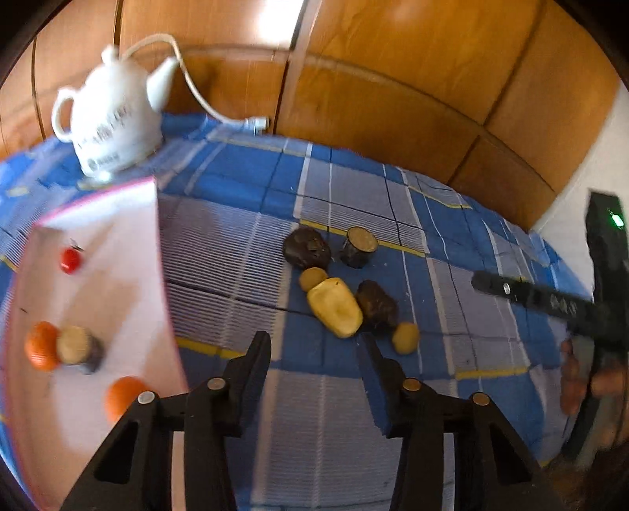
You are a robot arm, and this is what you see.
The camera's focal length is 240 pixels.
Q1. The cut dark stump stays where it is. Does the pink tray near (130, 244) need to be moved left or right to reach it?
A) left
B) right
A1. B) right

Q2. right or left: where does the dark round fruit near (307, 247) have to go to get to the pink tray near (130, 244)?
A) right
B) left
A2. B) left

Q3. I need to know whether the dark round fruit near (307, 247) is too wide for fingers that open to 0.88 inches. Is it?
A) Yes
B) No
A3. A) Yes

